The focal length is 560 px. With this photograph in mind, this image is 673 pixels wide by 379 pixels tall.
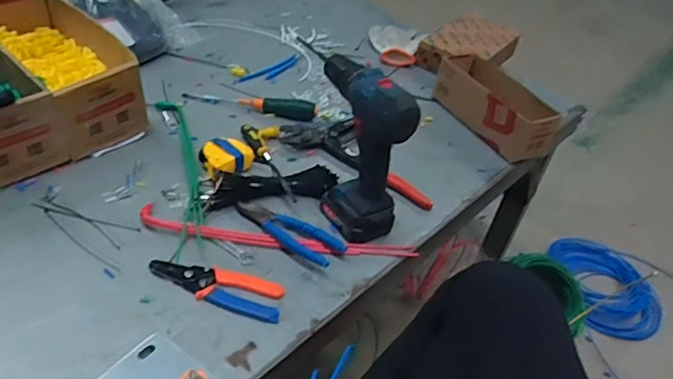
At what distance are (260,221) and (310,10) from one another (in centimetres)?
80.3

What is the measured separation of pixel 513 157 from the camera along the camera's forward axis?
102.8 cm

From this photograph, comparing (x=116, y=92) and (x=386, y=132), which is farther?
(x=116, y=92)

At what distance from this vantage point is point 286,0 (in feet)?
4.731

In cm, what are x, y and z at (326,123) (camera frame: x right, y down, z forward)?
(-1.7, -11.6, 99.6)

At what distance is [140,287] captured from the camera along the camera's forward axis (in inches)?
25.70

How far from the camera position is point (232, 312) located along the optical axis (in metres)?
0.639

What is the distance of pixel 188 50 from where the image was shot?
1168mm

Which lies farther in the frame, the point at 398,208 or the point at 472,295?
the point at 398,208

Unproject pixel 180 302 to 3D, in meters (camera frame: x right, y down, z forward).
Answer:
(-0.177, 0.128, 0.641)

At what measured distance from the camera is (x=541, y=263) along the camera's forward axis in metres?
1.306

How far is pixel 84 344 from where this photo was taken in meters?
0.589

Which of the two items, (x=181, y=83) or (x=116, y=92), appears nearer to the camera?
(x=116, y=92)

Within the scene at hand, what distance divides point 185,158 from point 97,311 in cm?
28.8

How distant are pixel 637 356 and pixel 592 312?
13.5 centimetres

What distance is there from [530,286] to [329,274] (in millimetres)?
238

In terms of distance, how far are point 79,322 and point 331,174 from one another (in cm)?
39.3

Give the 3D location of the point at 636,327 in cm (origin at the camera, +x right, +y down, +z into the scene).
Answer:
(72.4, 33.3, 135.9)

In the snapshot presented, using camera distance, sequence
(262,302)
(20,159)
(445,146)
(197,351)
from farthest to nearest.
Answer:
(445,146) → (20,159) → (262,302) → (197,351)

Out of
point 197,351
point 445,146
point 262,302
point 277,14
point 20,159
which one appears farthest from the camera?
point 277,14

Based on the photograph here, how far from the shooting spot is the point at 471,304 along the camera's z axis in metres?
0.614

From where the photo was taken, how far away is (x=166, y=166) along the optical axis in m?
0.826

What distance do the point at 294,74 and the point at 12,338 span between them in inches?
27.42
